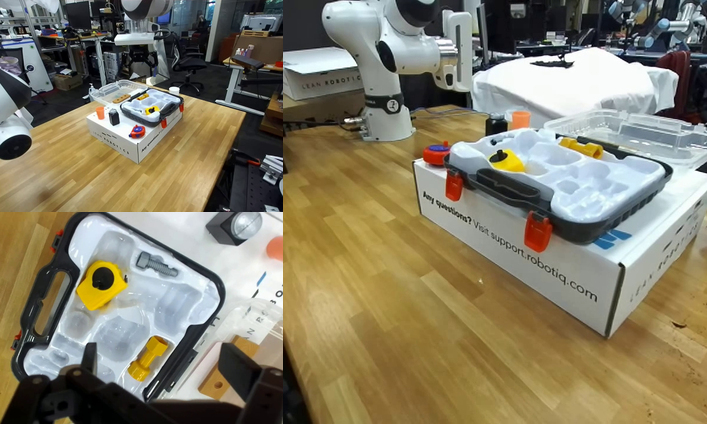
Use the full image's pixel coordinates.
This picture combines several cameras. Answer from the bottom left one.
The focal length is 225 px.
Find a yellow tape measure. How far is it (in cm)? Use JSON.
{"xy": [87, 290], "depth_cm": 29.8}
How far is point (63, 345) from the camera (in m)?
0.325
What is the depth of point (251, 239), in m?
0.300
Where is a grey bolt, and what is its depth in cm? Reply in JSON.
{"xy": [155, 265], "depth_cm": 27.2}
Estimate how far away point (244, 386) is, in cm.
13.1
